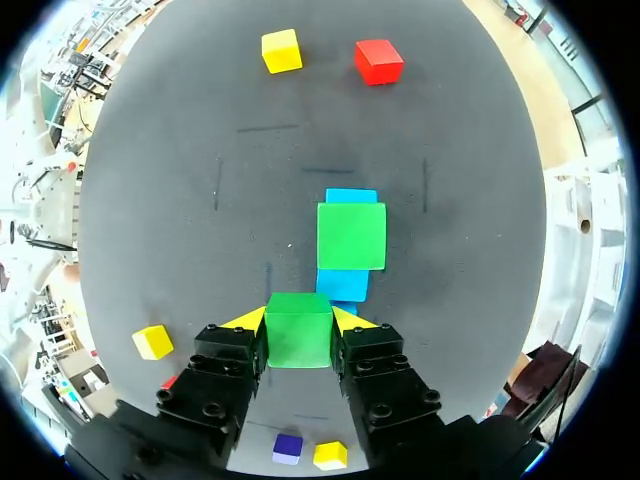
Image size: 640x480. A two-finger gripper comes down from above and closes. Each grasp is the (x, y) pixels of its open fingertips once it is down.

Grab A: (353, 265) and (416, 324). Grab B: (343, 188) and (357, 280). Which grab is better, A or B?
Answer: B

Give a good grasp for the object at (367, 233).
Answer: [[301, 234], [391, 234]]

